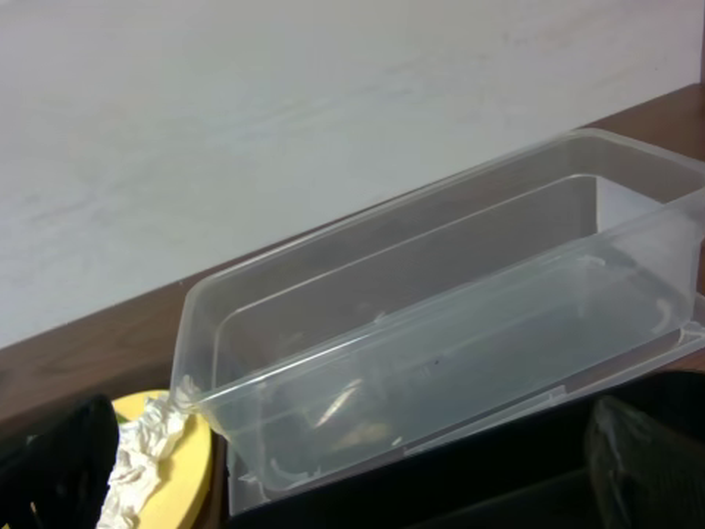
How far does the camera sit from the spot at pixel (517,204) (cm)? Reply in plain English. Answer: Seen from the camera, the spot at pixel (517,204) lies at a depth of 37.4 centimeters.
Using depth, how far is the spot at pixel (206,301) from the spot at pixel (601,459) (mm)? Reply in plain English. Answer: The Euclidean distance from the spot at pixel (206,301) to the spot at pixel (601,459) measures 286 millimeters.
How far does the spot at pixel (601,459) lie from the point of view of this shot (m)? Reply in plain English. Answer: The spot at pixel (601,459) sits 0.087 meters from the camera.
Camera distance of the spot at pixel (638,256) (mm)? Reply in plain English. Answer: The estimated depth of the spot at pixel (638,256) from the camera is 263 millimeters.
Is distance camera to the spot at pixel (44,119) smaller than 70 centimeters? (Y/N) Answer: Y
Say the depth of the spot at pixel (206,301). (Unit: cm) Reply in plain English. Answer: From the lens, the spot at pixel (206,301) is about 33.2 centimeters away.
